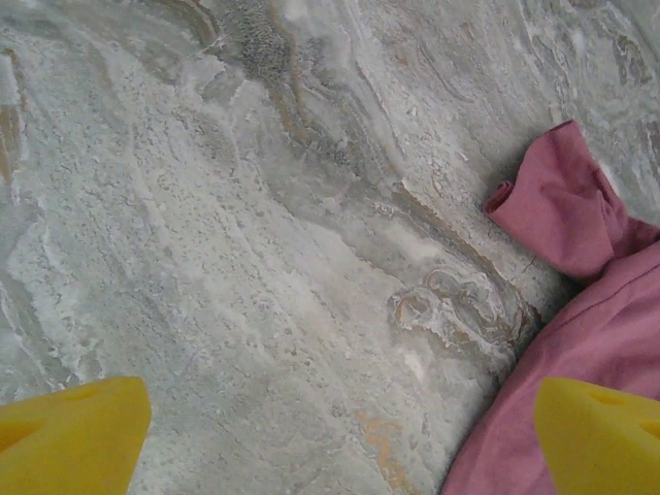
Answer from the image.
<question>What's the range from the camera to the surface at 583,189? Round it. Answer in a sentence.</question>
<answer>The surface at 583,189 has a depth from the camera of 26 cm.</answer>
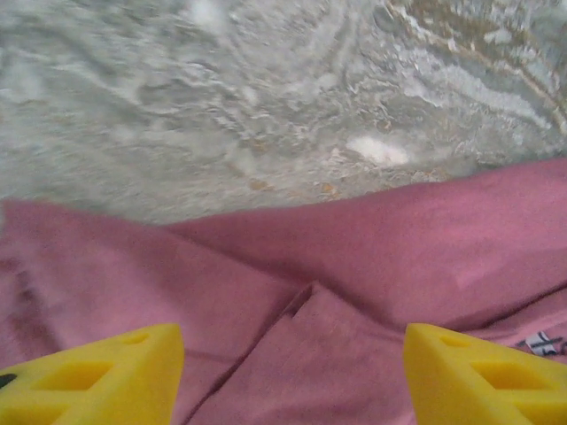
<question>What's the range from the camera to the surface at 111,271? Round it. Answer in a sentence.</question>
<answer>The surface at 111,271 has a depth from the camera of 15 cm.</answer>
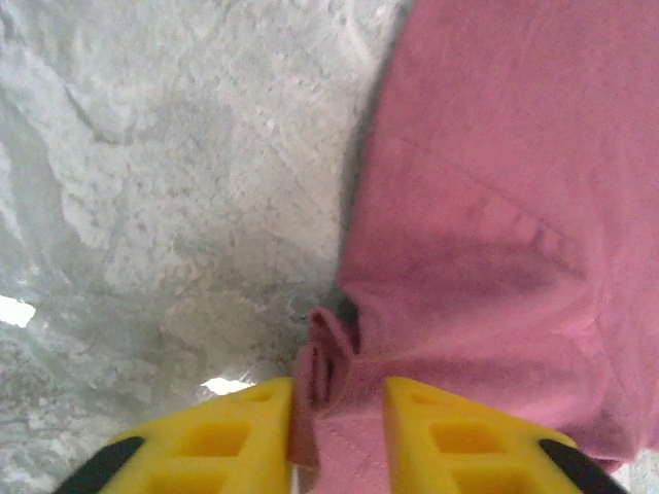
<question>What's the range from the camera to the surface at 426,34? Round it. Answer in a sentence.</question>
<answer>The surface at 426,34 has a depth from the camera of 10 cm.</answer>
